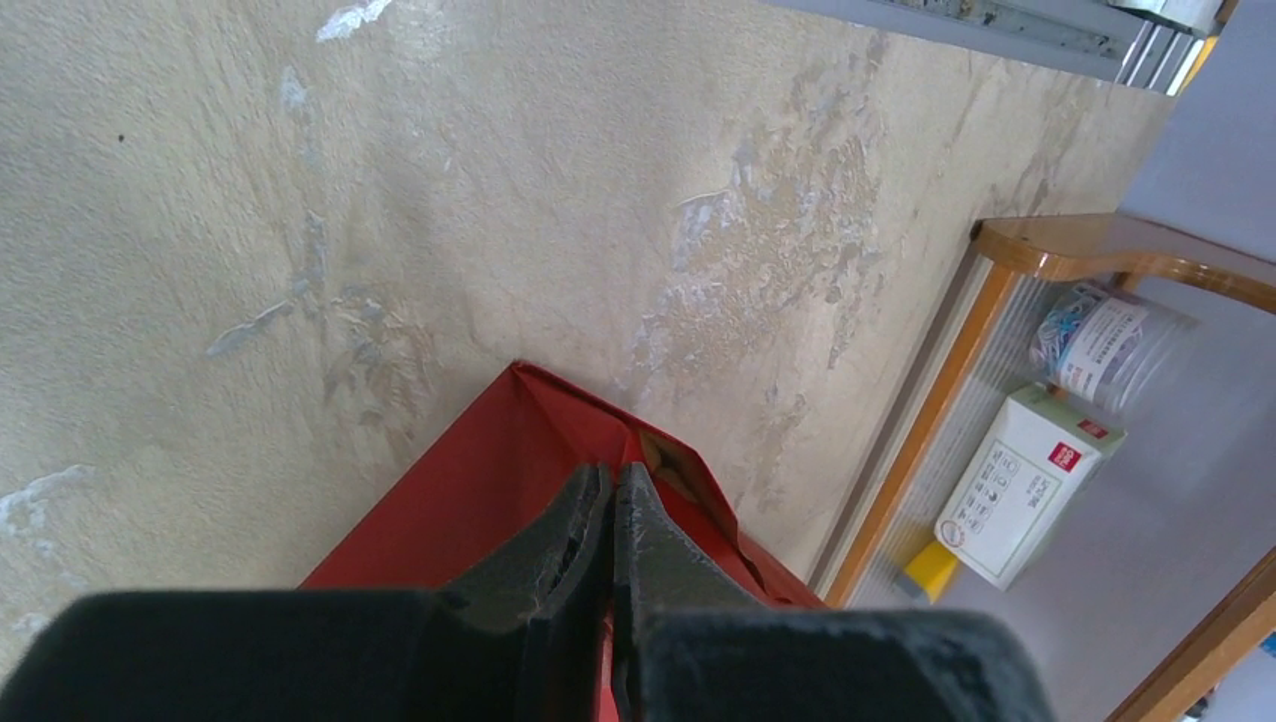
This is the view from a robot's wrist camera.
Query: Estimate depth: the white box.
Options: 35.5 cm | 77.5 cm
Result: 35.5 cm
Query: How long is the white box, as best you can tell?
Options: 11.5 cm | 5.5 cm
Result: 11.5 cm
